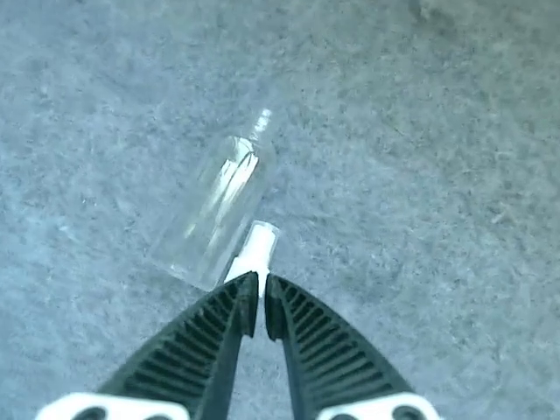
1. Estimate how far from the lens the spot at pixel (32, 44) is. Answer in centimeters. Tell me briefly.
Seen from the camera, the spot at pixel (32, 44) lies at a depth of 31 centimetres.
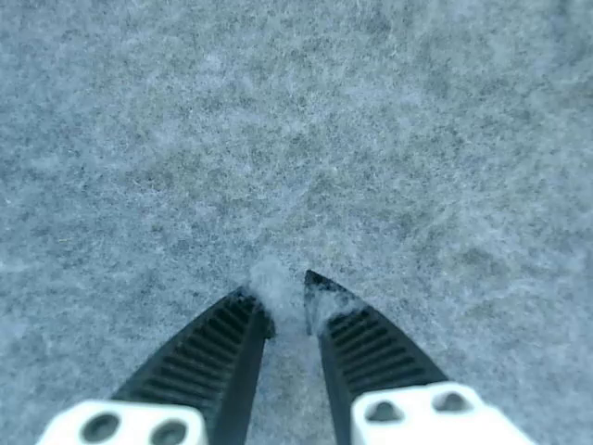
2. Estimate how far from the lens the spot at pixel (176, 105) is. Answer in centimeters. Tell me briefly.
Seen from the camera, the spot at pixel (176, 105) lies at a depth of 14 centimetres.
